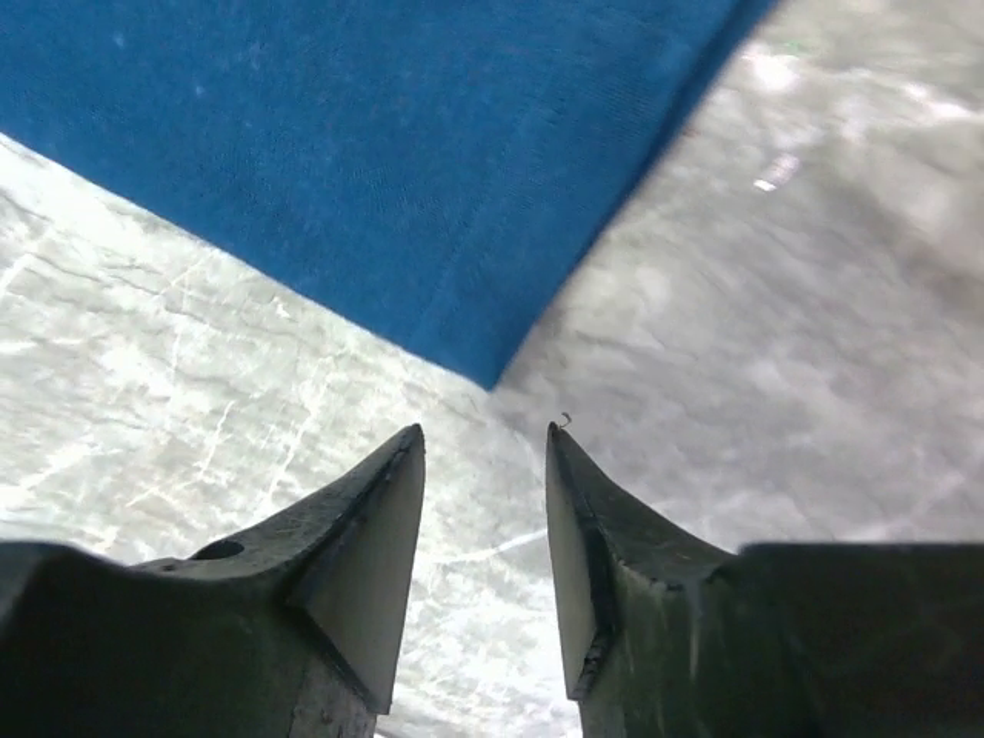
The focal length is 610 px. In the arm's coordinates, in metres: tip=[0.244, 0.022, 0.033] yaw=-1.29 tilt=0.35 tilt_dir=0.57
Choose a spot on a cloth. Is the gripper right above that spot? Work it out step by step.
Cloth: pixel (418, 162)
Where the gripper would land: (494, 389)
Offset right in the image: about -0.015 m
Offset up in the image: about 0.063 m
Image right, in the arm's axes = (cos(yaw), sin(yaw)) = (cos(-1.29), sin(-1.29)) = (0.277, -0.961)
Image up, in the arm's axes = (-sin(yaw), cos(yaw)) = (0.961, 0.277)
Move = offset right * image right + offset up * image up = -0.015 * (0.277, -0.961) + 0.063 * (0.961, 0.277) = (0.056, 0.032) m
Goal = tip + move = (0.244, 0.022) + (0.056, 0.032) = (0.300, 0.054) m
Length of the move = sqrt(0.056^2 + 0.032^2) = 0.064 m
Lined up (within 0.02 m)? 0.064 >= 0.02, so no
